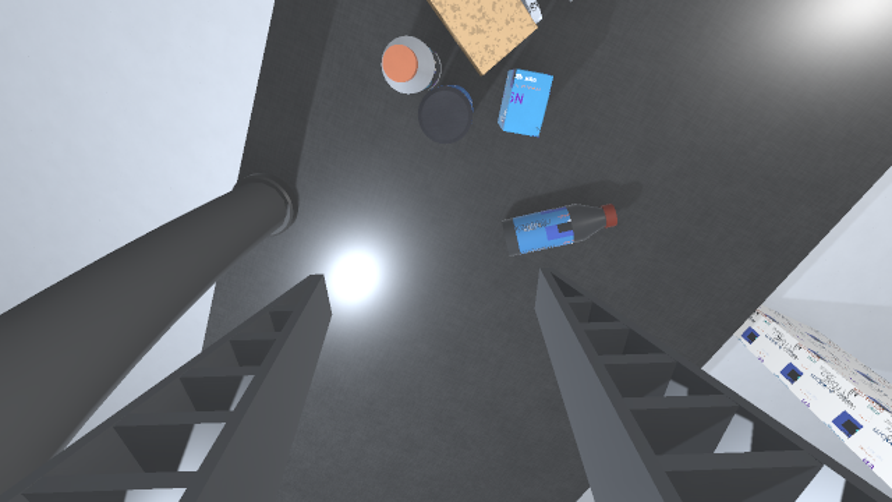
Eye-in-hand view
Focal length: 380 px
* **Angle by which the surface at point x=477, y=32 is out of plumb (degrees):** 90
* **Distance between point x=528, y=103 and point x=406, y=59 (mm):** 135
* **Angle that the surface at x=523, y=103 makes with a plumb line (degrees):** 90
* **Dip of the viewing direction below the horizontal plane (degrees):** 66
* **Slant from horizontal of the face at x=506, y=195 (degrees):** 0
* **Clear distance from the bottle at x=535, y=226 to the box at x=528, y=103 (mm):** 108
